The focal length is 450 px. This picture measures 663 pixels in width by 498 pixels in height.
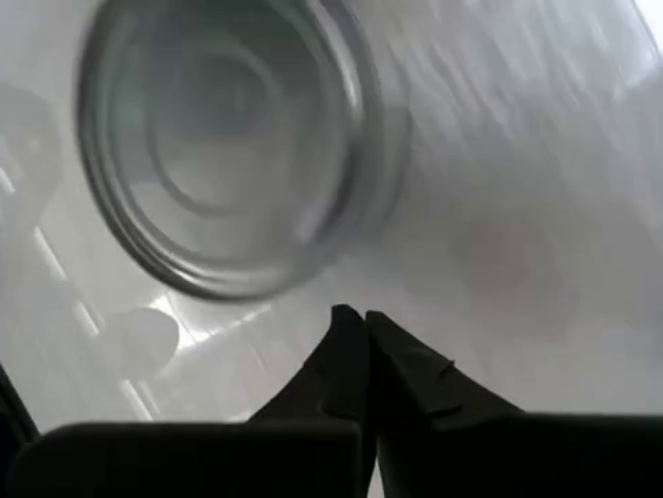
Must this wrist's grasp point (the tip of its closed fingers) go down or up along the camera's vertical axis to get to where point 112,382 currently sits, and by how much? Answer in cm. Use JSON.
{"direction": "down", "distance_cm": 4.1}

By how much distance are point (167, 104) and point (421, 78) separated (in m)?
0.086

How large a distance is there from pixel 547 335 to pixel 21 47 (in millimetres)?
219

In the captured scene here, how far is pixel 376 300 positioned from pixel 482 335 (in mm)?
32

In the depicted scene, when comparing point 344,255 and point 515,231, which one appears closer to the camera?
point 515,231

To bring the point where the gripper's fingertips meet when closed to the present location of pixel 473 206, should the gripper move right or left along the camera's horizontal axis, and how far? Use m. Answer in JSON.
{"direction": "right", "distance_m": 0.030}

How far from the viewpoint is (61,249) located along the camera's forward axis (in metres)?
0.191

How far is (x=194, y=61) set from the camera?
5.59 inches

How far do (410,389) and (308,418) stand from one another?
1.7 cm

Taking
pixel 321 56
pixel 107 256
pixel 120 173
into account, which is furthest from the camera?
pixel 107 256

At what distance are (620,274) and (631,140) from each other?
0.032 meters

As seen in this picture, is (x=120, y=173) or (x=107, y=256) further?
(x=107, y=256)

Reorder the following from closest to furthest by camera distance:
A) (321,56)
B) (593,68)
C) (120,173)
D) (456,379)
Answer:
(456,379) → (593,68) → (321,56) → (120,173)

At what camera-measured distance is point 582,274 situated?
0.113 m

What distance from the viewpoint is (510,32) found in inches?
4.25

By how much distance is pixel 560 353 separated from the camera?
0.389 ft

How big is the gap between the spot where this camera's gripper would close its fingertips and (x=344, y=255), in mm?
33

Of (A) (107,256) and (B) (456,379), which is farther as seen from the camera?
(A) (107,256)

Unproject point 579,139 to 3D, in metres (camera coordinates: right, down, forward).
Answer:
(0.059, -0.026, 0.107)

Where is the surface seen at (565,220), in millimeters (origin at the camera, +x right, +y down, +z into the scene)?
(58, -7, 112)

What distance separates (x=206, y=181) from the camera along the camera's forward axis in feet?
0.491

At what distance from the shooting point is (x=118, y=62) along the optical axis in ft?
0.496

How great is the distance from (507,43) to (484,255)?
5.3 cm

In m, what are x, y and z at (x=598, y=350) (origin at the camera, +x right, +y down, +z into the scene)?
(0.069, 0.026, 0.115)

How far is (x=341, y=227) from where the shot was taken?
0.136 m

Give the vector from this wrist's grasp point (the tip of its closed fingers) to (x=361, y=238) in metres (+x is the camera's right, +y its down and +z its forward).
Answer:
(0.001, -0.022, 0.025)

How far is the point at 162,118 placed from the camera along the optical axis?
0.496ft
